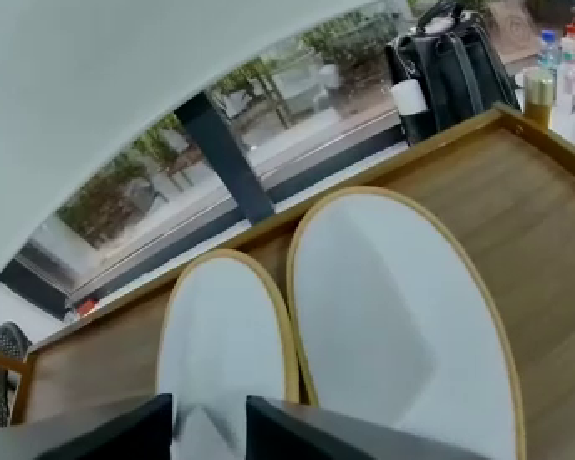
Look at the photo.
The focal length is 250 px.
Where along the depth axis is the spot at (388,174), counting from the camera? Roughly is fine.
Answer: 8 inches
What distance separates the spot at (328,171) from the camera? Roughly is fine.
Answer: 29 inches
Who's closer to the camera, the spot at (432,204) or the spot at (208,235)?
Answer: the spot at (432,204)
